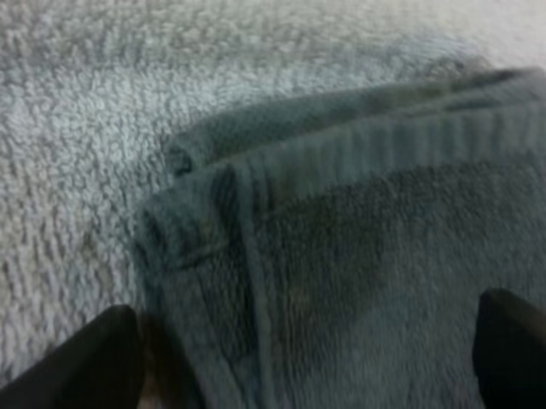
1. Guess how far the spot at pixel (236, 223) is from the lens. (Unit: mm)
From the lens, the spot at pixel (236, 223) is about 107 mm away.
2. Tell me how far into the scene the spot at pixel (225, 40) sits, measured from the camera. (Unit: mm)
The camera sees the spot at pixel (225, 40) at a depth of 135 mm.
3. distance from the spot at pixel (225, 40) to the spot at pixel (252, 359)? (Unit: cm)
As the crow flies, the spot at pixel (225, 40) to the spot at pixel (252, 359) is 8.1 cm.
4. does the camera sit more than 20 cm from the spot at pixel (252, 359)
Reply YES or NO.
NO
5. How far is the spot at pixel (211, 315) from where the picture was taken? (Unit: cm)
The spot at pixel (211, 315) appears at a camera distance of 10.3 cm.
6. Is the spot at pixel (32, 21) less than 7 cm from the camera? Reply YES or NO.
NO
